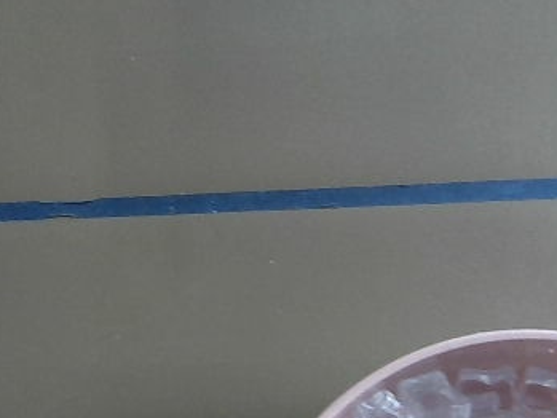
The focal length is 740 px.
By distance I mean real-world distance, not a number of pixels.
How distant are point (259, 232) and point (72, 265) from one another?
0.097 meters

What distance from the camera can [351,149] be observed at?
36.9cm

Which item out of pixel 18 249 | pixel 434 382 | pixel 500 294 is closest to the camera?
pixel 434 382

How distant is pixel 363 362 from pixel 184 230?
11.0cm

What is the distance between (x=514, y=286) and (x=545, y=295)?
15 millimetres

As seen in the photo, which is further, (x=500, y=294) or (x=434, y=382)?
(x=500, y=294)

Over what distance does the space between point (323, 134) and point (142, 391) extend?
156 mm

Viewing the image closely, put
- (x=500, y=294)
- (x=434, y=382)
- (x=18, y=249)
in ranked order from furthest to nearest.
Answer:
(x=18, y=249), (x=500, y=294), (x=434, y=382)

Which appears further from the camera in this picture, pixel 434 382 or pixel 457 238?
pixel 457 238

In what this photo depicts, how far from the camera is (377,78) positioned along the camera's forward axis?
372mm

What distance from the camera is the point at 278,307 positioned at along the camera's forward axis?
36.2 centimetres

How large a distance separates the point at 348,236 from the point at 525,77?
0.116 meters

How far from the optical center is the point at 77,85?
15.18 inches

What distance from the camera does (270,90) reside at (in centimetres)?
37.6

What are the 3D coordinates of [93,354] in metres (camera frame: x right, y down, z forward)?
(-0.093, 0.073, 0.367)

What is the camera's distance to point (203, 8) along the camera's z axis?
0.385 meters

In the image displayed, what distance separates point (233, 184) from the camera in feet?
1.219

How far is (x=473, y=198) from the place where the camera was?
360mm

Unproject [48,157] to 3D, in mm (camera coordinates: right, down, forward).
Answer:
(-119, -27, 382)

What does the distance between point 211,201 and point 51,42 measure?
0.395ft

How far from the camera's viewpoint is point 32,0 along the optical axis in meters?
0.394

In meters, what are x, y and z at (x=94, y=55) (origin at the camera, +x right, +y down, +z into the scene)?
(-0.095, -0.080, 0.387)

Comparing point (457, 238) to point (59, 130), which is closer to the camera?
point (457, 238)
